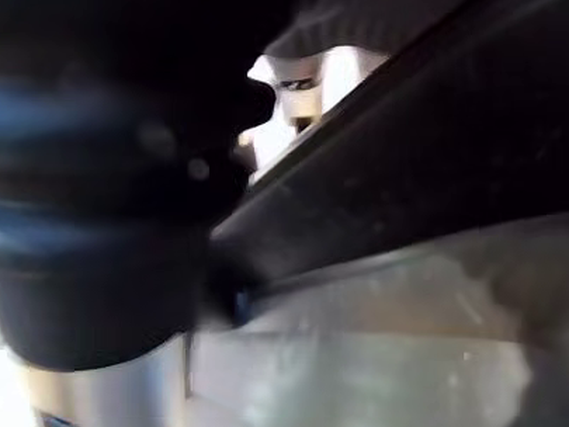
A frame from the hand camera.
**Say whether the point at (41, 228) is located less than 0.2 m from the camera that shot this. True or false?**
true

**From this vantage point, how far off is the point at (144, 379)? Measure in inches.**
3.9 in

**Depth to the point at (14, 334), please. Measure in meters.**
0.085 m

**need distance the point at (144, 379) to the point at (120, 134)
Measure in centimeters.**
5.7 cm

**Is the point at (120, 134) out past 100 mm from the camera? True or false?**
false

